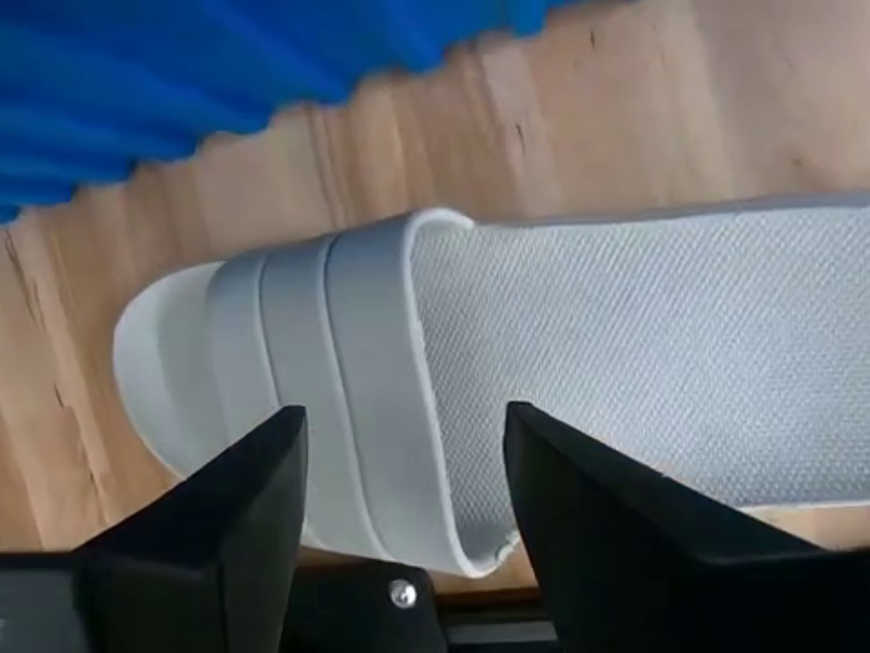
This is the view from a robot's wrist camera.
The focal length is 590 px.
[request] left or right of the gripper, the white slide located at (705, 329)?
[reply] Right, that's it.
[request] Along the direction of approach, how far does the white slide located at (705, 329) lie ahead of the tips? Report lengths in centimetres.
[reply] About 6.1 centimeters.
